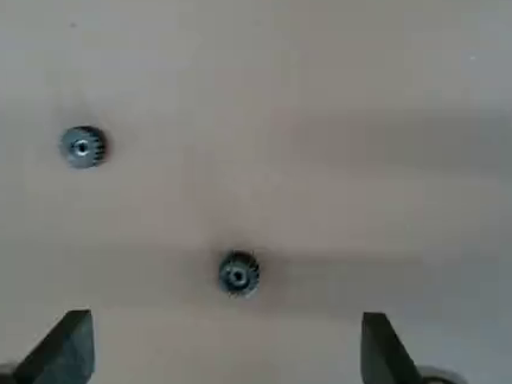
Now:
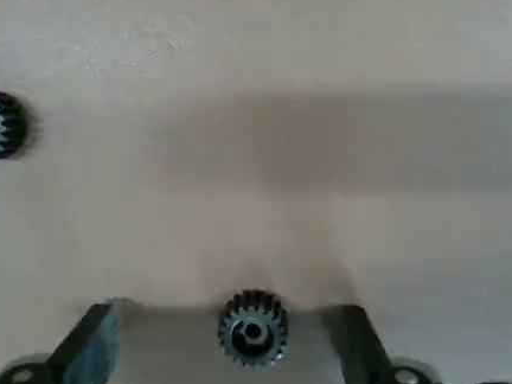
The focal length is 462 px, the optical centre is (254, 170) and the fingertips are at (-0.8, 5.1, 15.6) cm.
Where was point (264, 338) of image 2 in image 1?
[245, 280]
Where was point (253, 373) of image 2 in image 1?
[236, 302]
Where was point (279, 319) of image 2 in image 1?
[254, 268]
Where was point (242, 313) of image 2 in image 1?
[231, 265]
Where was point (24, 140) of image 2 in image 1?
[106, 155]
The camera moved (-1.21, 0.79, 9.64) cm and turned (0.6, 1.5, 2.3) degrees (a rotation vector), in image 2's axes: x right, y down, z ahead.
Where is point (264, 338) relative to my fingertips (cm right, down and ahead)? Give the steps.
In image 1: (245, 280)
Lens distortion: small
Without the rotation = (245, 280) rotated by (-0.6, -1.5, -2.3) degrees = (237, 286)
Disparity in y = 286 - 338 = -52 px
Pixels from centre = 286 - 170 = 116 px
Depth = (focal length * move down - pixels from centre * move ahead) / disparity = (462 * 0.79 - 116 * 9.64) / (-52) = (364.98 - 1118.24) / (-52) = -753.26 / (-52) = 14.5 cm
Right of the camera = (x - centre x) * depth / focal length = (264 - 254) * 14.5 / 462 = 0.3 cm
Down from the camera = (y - centre y) * depth / focal length = (338 - 170) * 14.5 / 462 = 5.3 cm
Offset = (right, down, depth) - fingertips = (0.3, 5.3, 14.5) - (-0.8, 5.1, 15.6) = (1.1, 0.2, -1.1) cm
Between the fingers? yes
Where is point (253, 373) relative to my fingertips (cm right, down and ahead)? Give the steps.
In image 1: (236, 302)
Lens distortion: small
Without the rotation = (236, 302) rotated by (-0.6, -1.5, -2.3) degrees = (229, 308)
Disparity in y = 308 - 373 = -65 px
Pixels from centre = 308 - 170 = 138 px
Depth = (focal length * move down - pixels from centre * move ahead) / disparity = (462 * 0.79 - 138 * 9.64) / (-65) = (364.98 - 1330.32) / (-65) = -965.34 / (-65) = 14.9 cm
Right of the camera = (x - centre x) * depth / focal length = (253 - 254) * 14.9 / 462 = 0.0 cm
Down from the camera = (y - centre y) * depth / focal length = (373 - 170) * 14.9 / 462 = 6.5 cm
Offset = (right, down, depth) - fingertips = (0.0, 6.5, 14.9) - (-0.8, 5.1, 15.6) = (0.8, 1.4, -0.7) cm
Between the fingers? maybe
